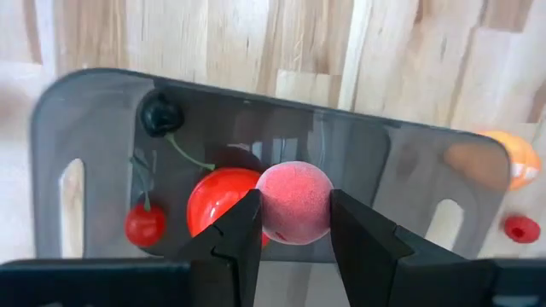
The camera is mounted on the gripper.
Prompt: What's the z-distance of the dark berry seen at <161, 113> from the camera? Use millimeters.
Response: It's 151 millimeters away.

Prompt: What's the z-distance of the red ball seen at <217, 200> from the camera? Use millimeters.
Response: It's 151 millimeters away.

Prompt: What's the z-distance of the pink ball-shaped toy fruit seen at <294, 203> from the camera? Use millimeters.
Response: It's 99 millimeters away.

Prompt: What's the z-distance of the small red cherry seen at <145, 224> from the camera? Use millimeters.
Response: It's 166 millimeters away.

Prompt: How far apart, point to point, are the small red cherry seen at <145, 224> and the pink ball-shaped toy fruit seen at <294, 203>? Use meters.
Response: Best guess: 0.111 meters.

